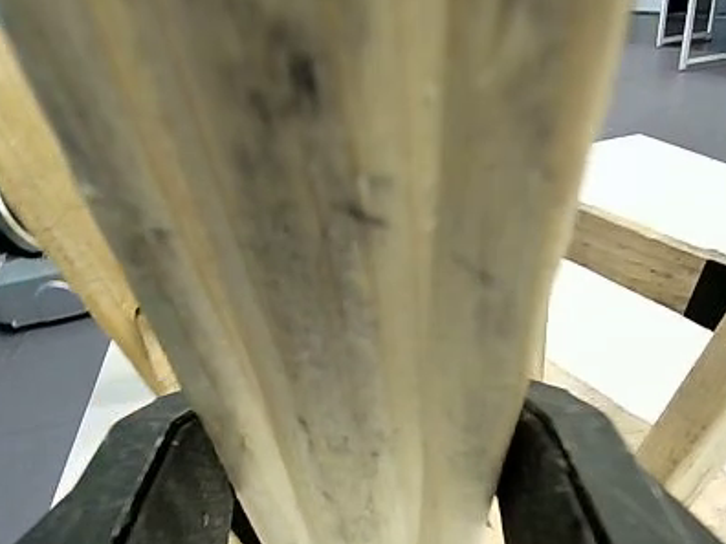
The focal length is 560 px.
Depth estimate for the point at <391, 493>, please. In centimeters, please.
7.5 centimeters
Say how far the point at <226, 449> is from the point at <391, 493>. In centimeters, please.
2.4 centimeters
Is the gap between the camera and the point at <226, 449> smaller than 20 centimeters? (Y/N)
Y
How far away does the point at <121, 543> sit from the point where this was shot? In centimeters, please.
5.5 centimeters
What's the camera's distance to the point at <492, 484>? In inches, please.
3.0 inches
